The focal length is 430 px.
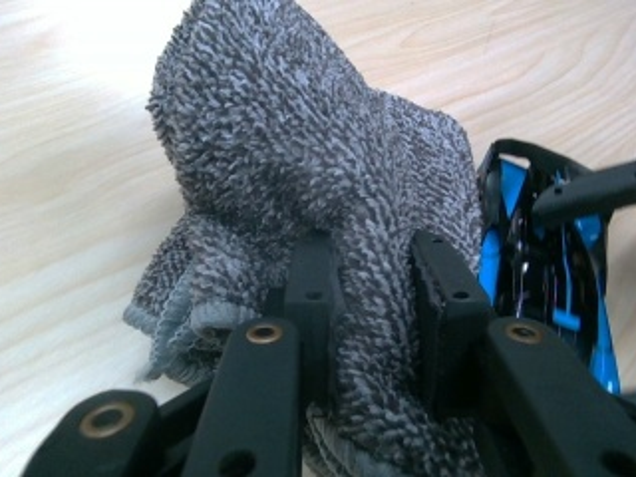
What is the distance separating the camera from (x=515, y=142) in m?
0.195

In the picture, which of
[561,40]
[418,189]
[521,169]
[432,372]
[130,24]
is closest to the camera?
[432,372]

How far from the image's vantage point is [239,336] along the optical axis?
0.063 meters

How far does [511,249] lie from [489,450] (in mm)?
122

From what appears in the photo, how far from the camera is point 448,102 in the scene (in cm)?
25.2

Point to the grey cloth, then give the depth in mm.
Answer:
(305,179), 79 mm

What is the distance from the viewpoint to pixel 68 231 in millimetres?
163

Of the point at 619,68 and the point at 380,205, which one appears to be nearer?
the point at 380,205

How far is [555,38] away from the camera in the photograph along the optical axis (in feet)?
1.045

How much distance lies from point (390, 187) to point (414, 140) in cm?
2.1

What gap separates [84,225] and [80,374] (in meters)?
0.056

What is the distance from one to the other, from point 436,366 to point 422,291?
13 mm

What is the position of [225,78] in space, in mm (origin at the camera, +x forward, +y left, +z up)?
(78, 17, 29)

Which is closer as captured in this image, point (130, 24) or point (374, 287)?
point (374, 287)

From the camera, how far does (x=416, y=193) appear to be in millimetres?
92

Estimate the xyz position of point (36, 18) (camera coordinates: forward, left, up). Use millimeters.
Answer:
(206, 133, 104)

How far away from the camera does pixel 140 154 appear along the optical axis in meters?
0.186

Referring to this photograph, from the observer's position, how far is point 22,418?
0.133 metres
